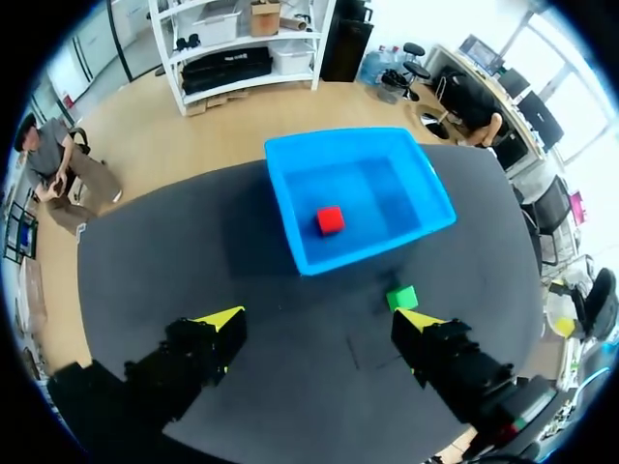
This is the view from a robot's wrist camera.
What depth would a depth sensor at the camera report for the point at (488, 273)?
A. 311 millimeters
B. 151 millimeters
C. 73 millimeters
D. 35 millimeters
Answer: A.
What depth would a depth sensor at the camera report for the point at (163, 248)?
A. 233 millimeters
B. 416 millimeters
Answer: A.
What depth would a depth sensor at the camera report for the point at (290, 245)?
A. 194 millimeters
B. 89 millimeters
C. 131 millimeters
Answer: A.
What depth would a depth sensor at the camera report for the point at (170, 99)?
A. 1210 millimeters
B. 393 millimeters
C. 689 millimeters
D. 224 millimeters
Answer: A.
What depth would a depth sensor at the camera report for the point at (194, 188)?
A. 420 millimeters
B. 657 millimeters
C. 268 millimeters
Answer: C.
